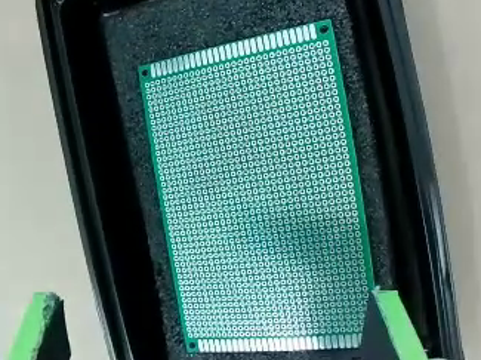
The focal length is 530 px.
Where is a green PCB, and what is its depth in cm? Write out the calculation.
Position in the image: (246, 116)
Edge pixels: (234, 44), (287, 350)
Apparent size = √((287 − 234)² + (350 − 44)²) = 311 px
Real size ≈ 12.0 cm
Depth = focal length × real size ÷ apparent size = 530 × 12.0 ÷ 311 = 20.5 cm
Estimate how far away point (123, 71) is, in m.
0.218
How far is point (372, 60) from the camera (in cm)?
17.7
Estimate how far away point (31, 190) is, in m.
0.256
